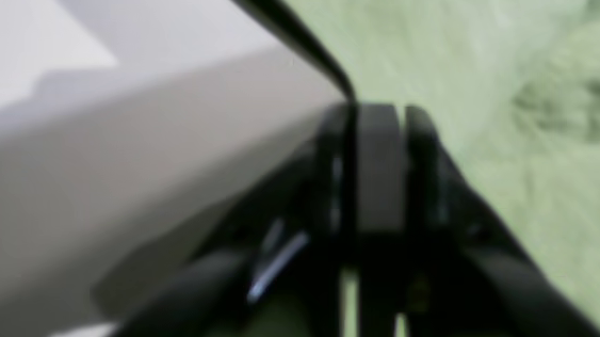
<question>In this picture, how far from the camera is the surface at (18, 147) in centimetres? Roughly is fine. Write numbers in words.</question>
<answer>Twenty centimetres</answer>
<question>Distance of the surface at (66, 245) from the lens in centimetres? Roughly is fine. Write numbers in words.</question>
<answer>Twenty centimetres</answer>
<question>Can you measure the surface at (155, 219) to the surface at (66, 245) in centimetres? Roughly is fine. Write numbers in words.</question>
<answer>Three centimetres</answer>
